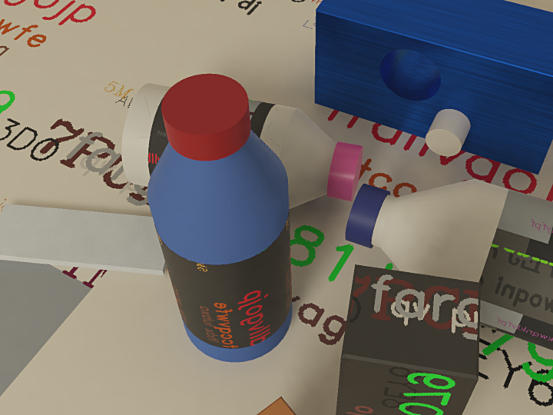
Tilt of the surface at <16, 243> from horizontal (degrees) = 0
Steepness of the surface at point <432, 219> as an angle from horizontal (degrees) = 36
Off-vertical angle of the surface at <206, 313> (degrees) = 0
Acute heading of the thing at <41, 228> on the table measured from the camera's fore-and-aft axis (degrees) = 80
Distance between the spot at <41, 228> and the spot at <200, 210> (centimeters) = 17
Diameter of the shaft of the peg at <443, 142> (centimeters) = 2
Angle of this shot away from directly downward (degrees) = 37
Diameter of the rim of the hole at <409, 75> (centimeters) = 4
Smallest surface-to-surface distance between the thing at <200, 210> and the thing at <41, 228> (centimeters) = 2
